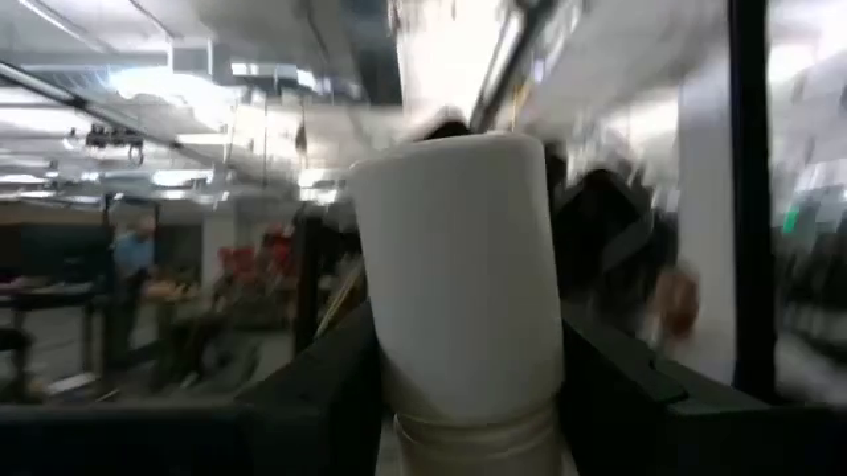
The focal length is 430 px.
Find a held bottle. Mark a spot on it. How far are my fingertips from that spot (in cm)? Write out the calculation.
Where the fingertips would meet: at (466, 316), depth: about 11.0 cm
Held bottle: at (457, 278), depth: about 7.9 cm
Ahead = object depth - fingertip depth = 7.9 - 11.0 = -3.1 cm
Right of the fingertips: about -0.5 cm
Down from the fingertips: about -1.2 cm
Straight-line distance = sqrt(ahead^2 + right^2 + down^2) = sqrt((-3.1)^2 + (-0.5)^2 + (-1.2)^2) = 3.4 cm
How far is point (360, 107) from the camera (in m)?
3.810
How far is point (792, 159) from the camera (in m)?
3.561
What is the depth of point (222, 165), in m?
4.073
